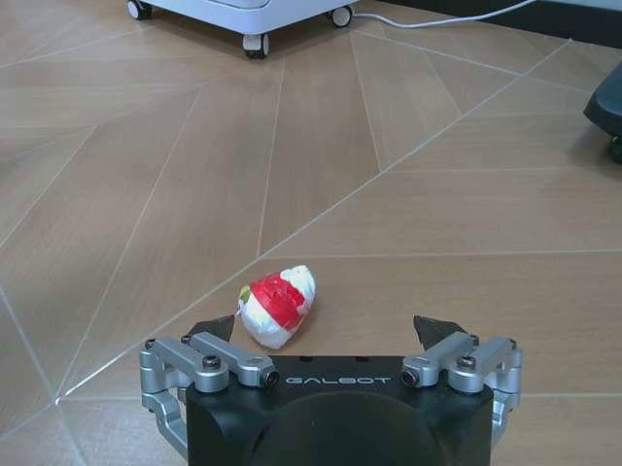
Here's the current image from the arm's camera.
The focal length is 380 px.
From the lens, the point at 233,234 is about 15.9 in away.
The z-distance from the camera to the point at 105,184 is 18.7 in.
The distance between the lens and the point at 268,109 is 23.7 in.
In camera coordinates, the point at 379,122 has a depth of 22.0 in.
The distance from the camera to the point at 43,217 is 17.1 in.
